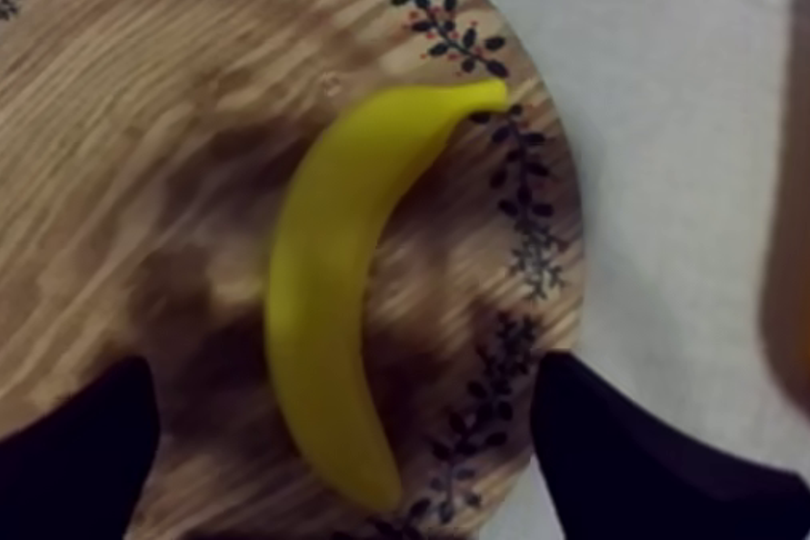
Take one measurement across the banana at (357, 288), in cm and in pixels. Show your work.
Actual size: about 12.5 cm
Edge pixels: (310, 463), (413, 85)
Size in pixels = sqrt((413 - 310)^2 + (463 - 85)^2) = 392 px
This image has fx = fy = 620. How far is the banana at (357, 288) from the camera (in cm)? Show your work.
Distance = focal length * actual size / size in pixels = 620 * 12.5 / 392 = 19.8 cm
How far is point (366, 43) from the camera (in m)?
0.218
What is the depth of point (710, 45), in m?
0.221
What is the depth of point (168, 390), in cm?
21.3
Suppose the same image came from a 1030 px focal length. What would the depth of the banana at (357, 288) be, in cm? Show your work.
Distance = focal length * actual size / size in pixels = 1030 * 12.5 / 392 = 32.8 cm
